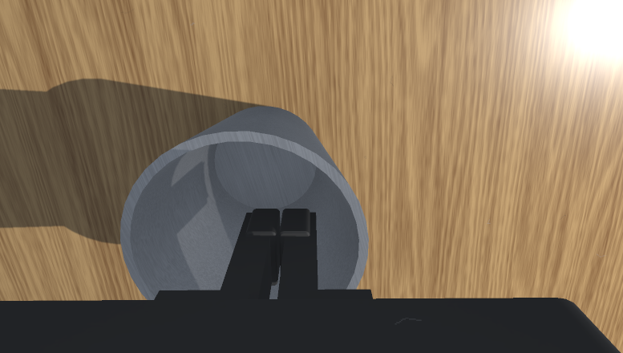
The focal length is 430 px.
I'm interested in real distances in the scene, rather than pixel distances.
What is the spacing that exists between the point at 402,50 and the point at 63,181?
17.1 centimetres

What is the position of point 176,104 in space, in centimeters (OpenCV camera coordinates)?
(-6.1, -3.3, 19.4)

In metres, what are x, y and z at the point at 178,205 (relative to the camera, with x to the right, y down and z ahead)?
(-0.051, 0.011, 0.165)

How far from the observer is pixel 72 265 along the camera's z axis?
0.227 m

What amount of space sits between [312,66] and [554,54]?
0.350 ft

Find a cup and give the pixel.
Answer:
(228, 183)

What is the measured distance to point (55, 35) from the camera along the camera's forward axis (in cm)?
18.2

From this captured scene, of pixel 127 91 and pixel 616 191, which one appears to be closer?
pixel 127 91

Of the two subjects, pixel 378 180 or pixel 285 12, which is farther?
pixel 378 180

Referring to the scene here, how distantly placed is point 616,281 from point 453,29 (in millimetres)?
169

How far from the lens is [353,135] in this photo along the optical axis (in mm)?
201

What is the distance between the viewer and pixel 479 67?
190 millimetres

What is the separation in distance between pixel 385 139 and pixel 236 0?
0.295 ft

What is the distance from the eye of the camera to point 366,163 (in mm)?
207

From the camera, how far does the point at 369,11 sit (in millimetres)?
180

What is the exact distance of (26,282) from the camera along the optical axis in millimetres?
230

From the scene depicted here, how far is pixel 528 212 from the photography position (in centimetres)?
21.8
